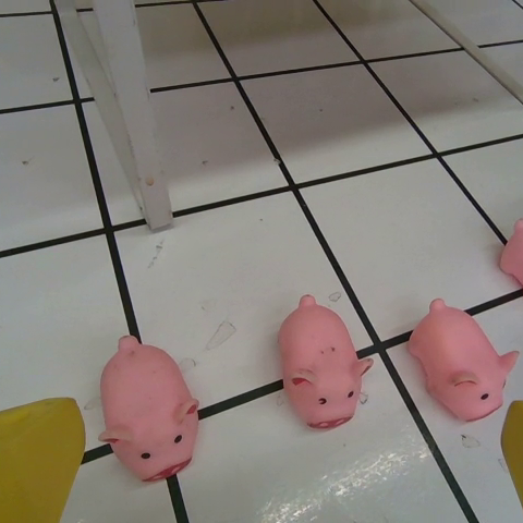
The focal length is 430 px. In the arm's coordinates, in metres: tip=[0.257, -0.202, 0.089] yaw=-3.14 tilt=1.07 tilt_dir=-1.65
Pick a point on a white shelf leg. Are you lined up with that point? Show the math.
White shelf leg: at (136, 109)
Where the gripper would land if it went straight down: (258, 477)
Offset right in the picture ≈ -0.056 m
Offset up in the picture ≈ 0.108 m
Picture right, in the arm's axes = (cos(yaw), sin(yaw)) = (cos(-3.14), sin(-3.14)) = (-1.000, -0.002)
Picture up, in the arm's axes = (-sin(yaw), cos(yaw)) = (0.002, -1.000)
Move = offset right × picture right + offset up × picture up = -0.056 × (-1.000, -0.002) + 0.108 × (0.002, -1.000) = (0.056, -0.108) m
Goal = tip + move = (0.257, -0.202) + (0.056, -0.108) = (0.313, -0.310) m
Distance to move = √(0.056² + (-0.108)²) = 0.122 m
Lined up (within 0.02 m)? 0.122 ≥ 0.02, so no
